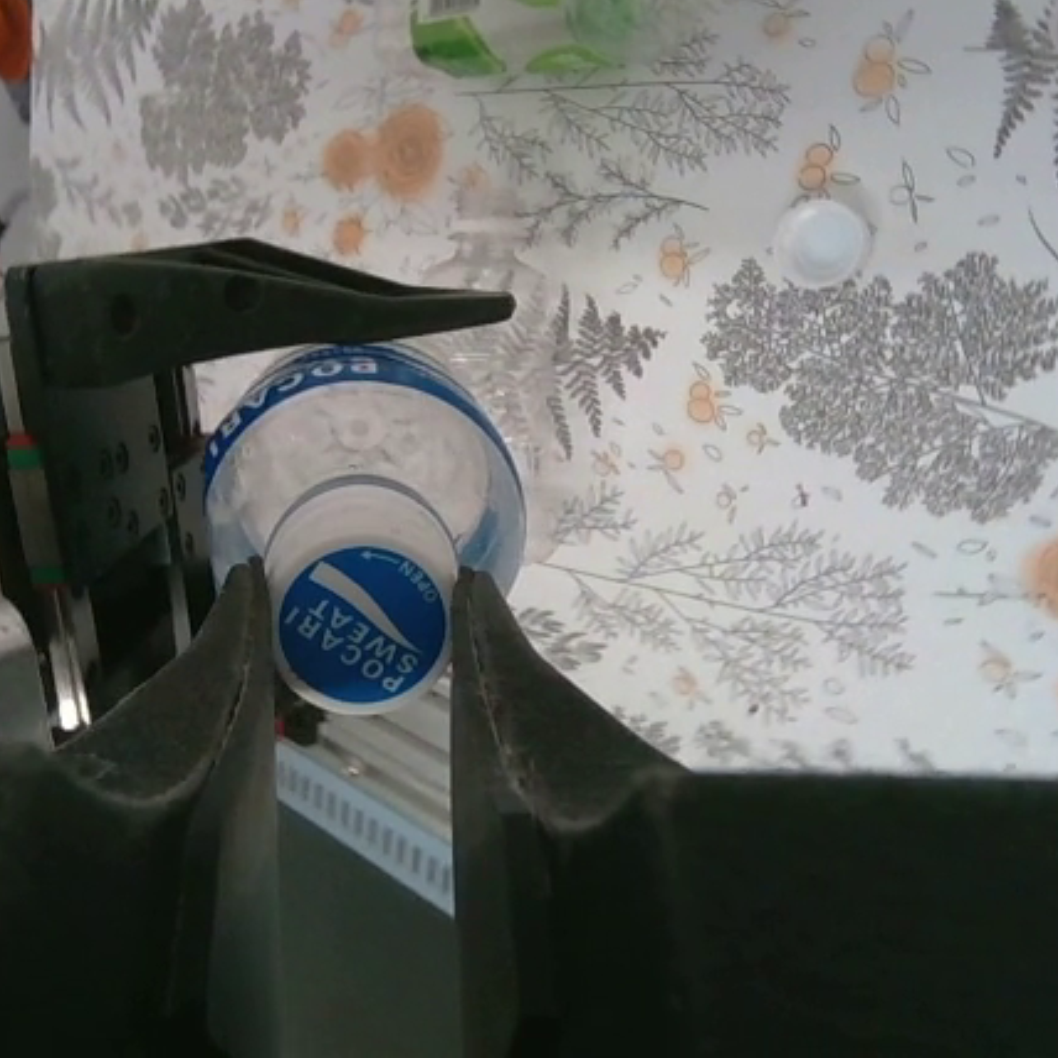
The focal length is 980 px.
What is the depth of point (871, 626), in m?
0.360
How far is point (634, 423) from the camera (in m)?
0.416
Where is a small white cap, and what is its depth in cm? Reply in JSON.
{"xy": [819, 241], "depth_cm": 35.4}
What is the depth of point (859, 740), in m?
0.368
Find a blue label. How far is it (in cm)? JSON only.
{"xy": [364, 619], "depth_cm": 14.0}
